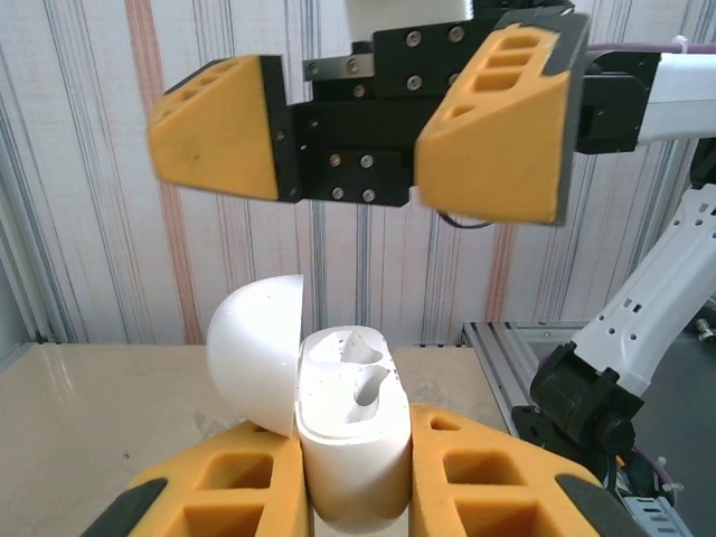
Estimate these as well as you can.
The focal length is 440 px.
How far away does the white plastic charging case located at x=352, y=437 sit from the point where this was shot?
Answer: 7.1 cm
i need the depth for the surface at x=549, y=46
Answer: 11.0 cm
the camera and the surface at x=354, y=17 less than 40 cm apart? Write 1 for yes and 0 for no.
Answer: 1
